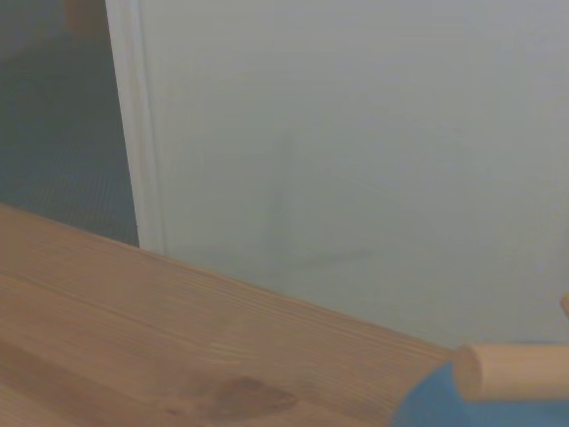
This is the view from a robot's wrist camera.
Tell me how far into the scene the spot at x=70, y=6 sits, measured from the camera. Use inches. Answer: 114.5 in.
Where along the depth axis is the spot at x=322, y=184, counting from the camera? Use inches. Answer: 30.9 in.
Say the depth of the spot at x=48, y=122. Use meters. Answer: 2.312 m.
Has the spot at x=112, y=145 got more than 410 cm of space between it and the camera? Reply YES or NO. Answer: NO.
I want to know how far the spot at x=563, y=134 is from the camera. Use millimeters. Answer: 623 mm.
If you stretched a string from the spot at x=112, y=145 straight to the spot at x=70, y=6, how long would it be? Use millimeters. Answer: 1136 mm.
